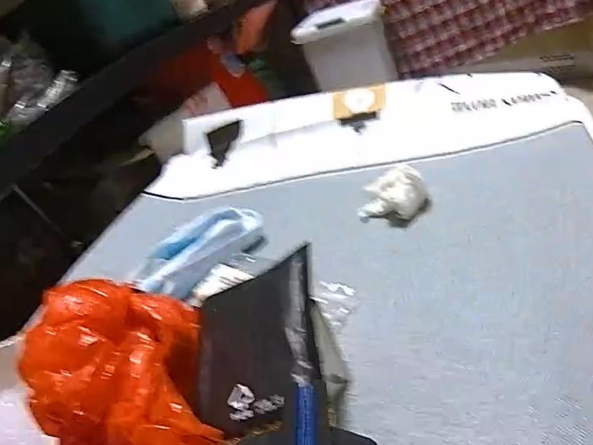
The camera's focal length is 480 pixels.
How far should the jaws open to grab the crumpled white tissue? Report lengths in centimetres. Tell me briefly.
About 4.9 cm, judging by the image.
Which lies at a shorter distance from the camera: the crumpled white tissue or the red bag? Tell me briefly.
It looks like the red bag is nearer.
